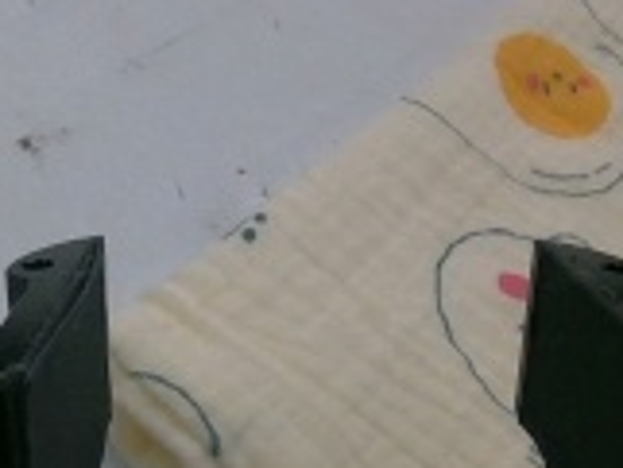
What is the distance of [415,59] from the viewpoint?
0.838 ft

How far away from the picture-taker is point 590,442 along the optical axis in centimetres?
9.0

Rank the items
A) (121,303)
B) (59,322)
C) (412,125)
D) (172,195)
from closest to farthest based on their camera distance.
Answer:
(59,322) → (121,303) → (172,195) → (412,125)

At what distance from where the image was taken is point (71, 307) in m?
0.09

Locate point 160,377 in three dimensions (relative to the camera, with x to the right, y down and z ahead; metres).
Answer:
(-0.030, 0.028, 0.163)

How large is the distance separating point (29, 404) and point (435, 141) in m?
0.17

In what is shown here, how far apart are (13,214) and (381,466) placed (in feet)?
0.32

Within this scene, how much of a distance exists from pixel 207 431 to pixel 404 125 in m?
0.11

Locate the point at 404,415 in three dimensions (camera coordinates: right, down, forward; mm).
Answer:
(18, 37, 173)

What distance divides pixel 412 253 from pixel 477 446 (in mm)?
50

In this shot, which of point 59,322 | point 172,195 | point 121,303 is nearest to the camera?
point 59,322

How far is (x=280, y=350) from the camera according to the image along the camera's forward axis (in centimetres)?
17.7

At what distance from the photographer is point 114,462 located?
0.503 feet

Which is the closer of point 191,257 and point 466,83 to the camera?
point 191,257

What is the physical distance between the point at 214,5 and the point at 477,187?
9.7 cm

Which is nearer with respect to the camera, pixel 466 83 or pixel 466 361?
pixel 466 361

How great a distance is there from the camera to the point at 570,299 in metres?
0.10

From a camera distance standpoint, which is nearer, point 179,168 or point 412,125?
point 179,168

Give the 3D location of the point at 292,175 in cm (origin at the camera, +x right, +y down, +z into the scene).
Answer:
(-0.5, -1.4, 21.3)

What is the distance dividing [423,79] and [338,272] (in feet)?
0.26

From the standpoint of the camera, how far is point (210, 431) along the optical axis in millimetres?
156

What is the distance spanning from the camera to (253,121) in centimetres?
22.4

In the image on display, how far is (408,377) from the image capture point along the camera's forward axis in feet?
0.59
